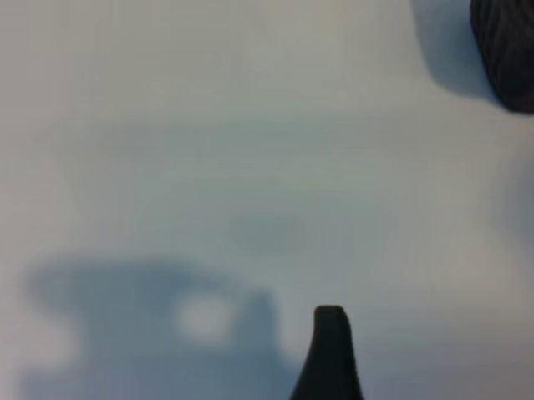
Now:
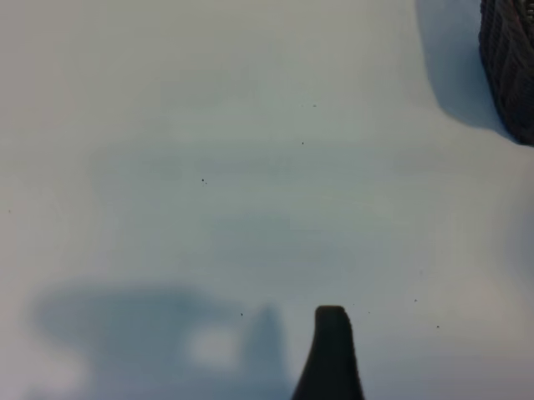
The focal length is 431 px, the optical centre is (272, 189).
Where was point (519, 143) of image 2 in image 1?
[511, 112]
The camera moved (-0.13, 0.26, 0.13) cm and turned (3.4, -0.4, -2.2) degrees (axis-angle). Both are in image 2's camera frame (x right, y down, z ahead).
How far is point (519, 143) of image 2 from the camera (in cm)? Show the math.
Match in image 1: (511, 112)
Lens distortion: small
Without the rotation = (511, 112) rotated by (-3.4, 0.4, 2.2) degrees = (515, 147)
Disparity in x = 515 - 519 = -4 px, too small to triangulate
Estimated depth: about 29.7 cm
